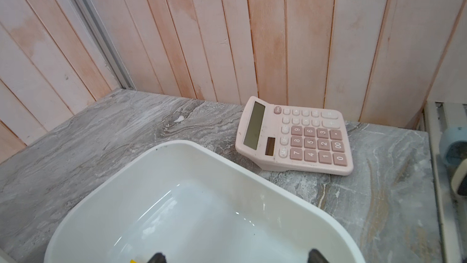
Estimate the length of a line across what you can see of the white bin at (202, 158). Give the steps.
Real size ≈ 24.2 cm
Edge pixels: (55, 231), (347, 231)
Apparent size = 347 - 55 = 292 px
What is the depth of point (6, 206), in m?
0.320
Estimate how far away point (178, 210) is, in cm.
25.5
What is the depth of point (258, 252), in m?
0.206
